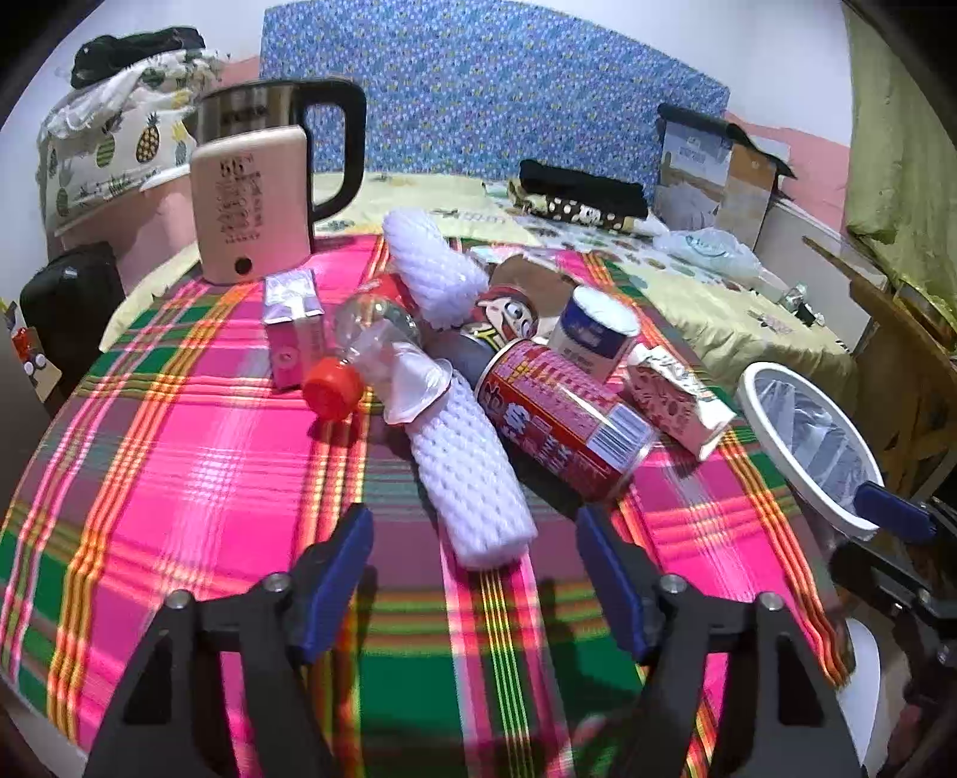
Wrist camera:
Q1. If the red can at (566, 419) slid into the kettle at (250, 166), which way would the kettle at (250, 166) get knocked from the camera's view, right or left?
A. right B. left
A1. B. left

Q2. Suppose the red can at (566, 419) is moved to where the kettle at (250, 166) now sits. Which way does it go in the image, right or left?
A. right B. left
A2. B. left

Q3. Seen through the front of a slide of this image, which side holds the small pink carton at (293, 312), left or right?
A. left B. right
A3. A. left

